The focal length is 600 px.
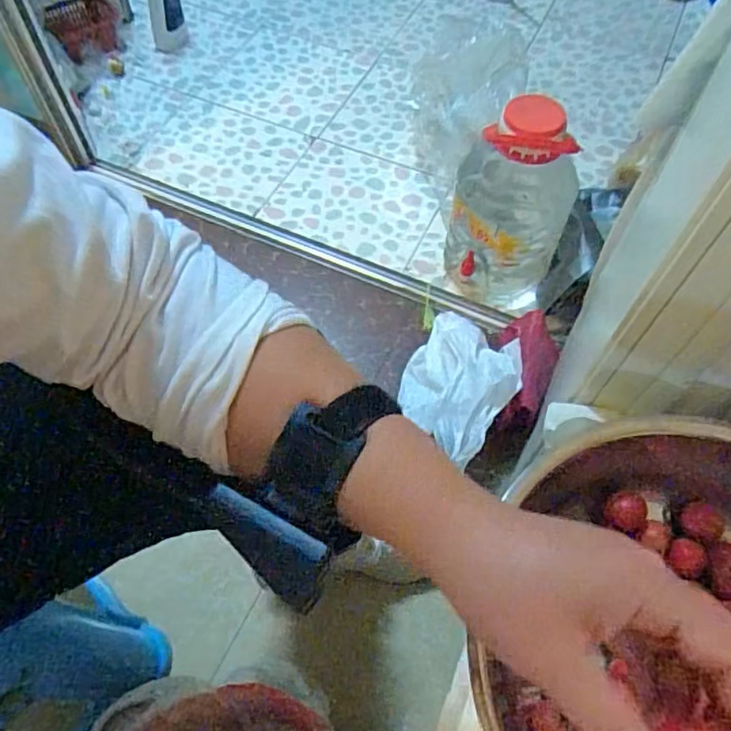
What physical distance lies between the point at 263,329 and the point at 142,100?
1.06 m

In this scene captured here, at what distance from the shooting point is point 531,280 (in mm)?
960

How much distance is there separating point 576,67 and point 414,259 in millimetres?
652

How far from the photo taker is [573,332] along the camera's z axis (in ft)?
2.91

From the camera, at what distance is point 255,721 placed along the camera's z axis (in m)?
0.48

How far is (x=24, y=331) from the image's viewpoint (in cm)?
24.6

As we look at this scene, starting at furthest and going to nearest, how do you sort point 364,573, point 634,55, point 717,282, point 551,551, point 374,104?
point 634,55
point 374,104
point 364,573
point 717,282
point 551,551

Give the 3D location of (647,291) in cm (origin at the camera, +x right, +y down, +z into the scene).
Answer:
(19.2, -5.0, 40.8)

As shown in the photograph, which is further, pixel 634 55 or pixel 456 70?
pixel 634 55

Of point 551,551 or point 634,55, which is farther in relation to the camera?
point 634,55

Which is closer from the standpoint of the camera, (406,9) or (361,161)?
(361,161)

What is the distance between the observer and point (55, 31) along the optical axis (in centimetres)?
111.8

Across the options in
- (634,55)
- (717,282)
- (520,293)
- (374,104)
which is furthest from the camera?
(634,55)

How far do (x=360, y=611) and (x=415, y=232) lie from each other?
627 mm

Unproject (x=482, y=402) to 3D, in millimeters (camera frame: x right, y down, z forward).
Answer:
(146, 46, 750)

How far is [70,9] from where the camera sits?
3.800 feet

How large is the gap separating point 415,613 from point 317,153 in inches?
32.46

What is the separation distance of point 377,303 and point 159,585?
19.09 inches

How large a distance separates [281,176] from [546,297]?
51.3cm

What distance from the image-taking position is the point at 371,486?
10.45 inches

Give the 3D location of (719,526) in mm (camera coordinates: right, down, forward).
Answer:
(255, 116, 432)

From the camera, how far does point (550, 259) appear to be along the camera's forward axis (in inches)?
36.99

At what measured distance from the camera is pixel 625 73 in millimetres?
1309
